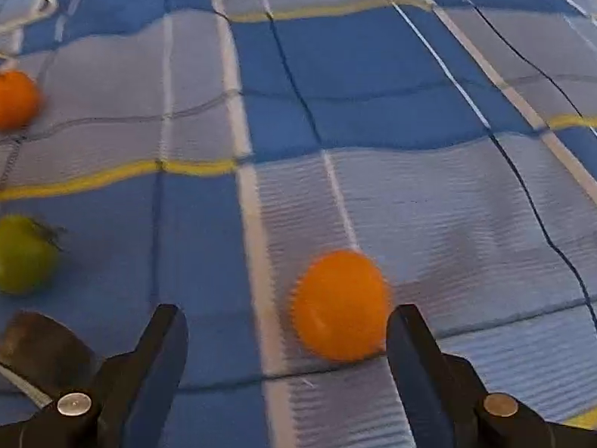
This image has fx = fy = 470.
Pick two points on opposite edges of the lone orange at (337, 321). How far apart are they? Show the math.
True size: about 3.7 cm
Endpoints: (329, 361), (352, 250)
Size in pixels = sqrt((352 - 329)^2 + (361 - 250)^2) = 113 px
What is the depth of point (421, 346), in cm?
9.2
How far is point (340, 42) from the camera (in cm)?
29.5
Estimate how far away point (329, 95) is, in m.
0.25
